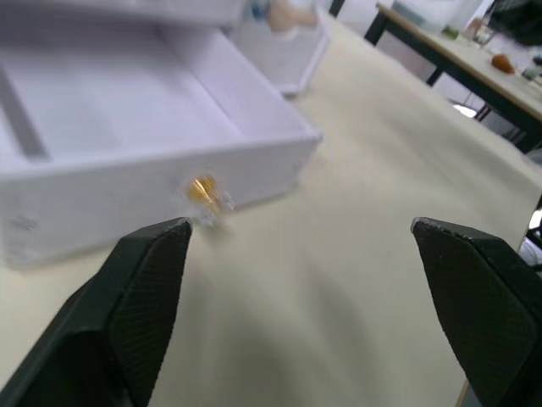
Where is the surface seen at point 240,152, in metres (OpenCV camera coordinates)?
(-0.013, -0.021, 0.145)

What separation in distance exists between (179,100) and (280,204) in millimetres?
95

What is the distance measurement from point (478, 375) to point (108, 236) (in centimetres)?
13.0

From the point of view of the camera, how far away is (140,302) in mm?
65

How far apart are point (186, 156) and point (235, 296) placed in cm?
6.7

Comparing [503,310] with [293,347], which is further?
[293,347]

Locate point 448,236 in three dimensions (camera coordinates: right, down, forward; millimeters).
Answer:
(45, 9, 82)

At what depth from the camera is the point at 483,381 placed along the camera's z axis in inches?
2.69

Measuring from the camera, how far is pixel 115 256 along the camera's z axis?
7.0 centimetres

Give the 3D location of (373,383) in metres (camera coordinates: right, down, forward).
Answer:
(0.047, 0.082, 0.147)

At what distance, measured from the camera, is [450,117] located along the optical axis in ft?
1.897

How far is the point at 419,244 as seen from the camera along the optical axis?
97 mm

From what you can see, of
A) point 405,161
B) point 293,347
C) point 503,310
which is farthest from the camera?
point 405,161

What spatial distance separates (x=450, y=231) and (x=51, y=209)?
4.66 inches

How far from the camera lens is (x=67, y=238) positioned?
122 millimetres

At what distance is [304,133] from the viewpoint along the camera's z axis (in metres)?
0.182

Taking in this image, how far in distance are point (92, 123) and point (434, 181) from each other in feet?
1.053

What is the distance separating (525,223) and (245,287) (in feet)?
1.208

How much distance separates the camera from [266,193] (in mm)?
201

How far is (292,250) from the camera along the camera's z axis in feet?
0.621

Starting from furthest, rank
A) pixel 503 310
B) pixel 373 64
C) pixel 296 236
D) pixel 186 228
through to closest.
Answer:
pixel 373 64 > pixel 296 236 > pixel 186 228 > pixel 503 310

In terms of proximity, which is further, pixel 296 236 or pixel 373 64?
pixel 373 64

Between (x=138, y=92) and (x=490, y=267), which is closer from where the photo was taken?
(x=490, y=267)
